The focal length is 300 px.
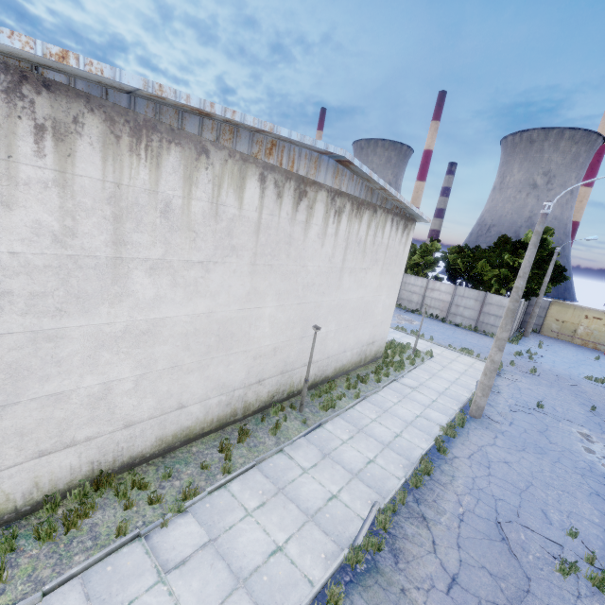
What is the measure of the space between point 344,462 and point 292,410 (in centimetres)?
277

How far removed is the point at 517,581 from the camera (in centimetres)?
650

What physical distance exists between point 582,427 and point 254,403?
1499 centimetres

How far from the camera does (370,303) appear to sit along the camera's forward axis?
14727 millimetres

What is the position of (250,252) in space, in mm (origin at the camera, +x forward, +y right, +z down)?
(8391, -1455, -1377)

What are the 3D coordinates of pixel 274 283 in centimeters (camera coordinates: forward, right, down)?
(944, -87, -60)

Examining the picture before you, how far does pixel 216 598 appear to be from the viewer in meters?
5.30

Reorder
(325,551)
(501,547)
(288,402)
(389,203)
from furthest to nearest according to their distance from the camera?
(389,203) → (288,402) → (501,547) → (325,551)

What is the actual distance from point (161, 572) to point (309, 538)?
117 inches

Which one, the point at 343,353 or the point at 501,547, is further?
the point at 343,353

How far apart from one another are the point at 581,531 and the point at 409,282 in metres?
26.9

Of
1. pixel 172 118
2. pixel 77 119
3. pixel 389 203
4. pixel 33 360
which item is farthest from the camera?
pixel 389 203

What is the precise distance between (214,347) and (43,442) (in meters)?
3.90

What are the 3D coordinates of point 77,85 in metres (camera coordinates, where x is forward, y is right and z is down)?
(4.86, -3.61, -3.49)

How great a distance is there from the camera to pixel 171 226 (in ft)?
21.6

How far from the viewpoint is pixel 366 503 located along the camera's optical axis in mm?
7781

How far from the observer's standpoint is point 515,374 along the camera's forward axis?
62.6ft

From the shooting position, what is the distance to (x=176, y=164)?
6.30m

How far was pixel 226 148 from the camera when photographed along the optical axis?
23.1ft

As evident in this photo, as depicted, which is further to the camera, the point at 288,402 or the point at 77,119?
the point at 288,402

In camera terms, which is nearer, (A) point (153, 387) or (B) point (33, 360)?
(B) point (33, 360)

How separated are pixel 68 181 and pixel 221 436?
753 cm

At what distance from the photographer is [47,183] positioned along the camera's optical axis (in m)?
4.92
